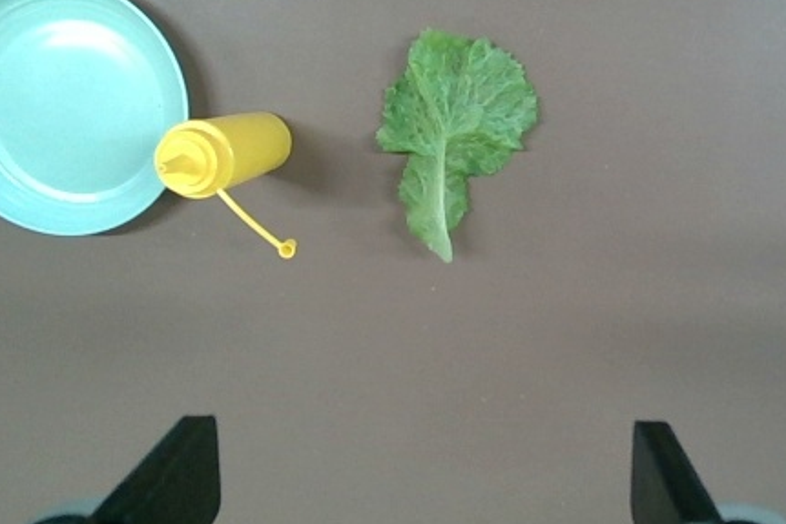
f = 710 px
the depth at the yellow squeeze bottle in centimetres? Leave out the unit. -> 41.0
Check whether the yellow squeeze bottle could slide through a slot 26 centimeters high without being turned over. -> yes
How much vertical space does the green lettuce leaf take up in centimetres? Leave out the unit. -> 3.5
